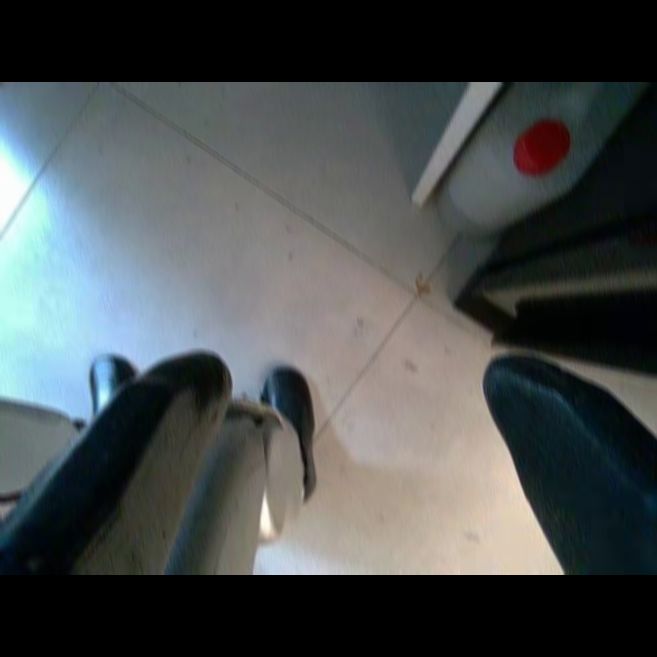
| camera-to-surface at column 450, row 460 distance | 63 cm |
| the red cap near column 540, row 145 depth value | 40 cm |
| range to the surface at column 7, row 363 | 67 cm |
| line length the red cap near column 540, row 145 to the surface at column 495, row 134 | 5 cm |
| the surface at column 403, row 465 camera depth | 63 cm |
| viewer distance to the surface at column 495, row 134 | 42 cm |
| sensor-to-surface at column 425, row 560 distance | 65 cm |
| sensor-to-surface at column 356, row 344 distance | 62 cm |
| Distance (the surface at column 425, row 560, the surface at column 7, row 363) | 74 cm |
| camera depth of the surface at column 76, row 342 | 65 cm |
